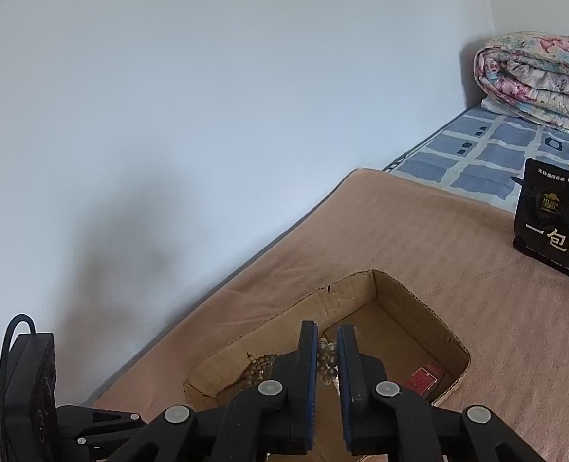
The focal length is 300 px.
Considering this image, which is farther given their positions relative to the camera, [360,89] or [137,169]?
[360,89]

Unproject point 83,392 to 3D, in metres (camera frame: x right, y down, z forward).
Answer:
(-0.361, 0.264, 0.376)

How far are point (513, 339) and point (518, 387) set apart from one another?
64 millimetres

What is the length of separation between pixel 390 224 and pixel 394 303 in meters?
0.18

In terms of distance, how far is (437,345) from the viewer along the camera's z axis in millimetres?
266

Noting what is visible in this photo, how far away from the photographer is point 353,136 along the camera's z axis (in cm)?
58.5

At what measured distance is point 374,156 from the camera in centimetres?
64.7

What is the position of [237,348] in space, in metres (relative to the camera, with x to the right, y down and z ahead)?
(-0.055, 0.130, 0.313)

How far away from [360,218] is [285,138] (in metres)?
0.19

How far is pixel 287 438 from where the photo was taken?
0.202 ft

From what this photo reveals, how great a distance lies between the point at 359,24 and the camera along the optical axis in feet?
1.60

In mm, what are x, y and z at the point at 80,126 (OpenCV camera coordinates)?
(-258, -133, 293)

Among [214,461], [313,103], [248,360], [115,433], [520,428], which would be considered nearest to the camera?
[214,461]

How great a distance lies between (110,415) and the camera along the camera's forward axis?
0.17m

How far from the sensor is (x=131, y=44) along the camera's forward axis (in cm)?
29.1

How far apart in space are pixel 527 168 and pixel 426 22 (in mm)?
588

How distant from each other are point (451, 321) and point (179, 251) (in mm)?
391

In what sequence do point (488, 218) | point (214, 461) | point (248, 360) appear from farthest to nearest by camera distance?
point (488, 218) → point (248, 360) → point (214, 461)

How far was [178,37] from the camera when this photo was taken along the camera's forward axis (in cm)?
32.4

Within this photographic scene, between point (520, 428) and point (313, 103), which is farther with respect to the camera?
point (313, 103)

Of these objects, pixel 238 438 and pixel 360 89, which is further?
pixel 360 89

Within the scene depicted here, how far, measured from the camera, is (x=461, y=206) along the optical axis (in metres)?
0.45

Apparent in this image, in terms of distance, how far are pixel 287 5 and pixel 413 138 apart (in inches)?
19.43
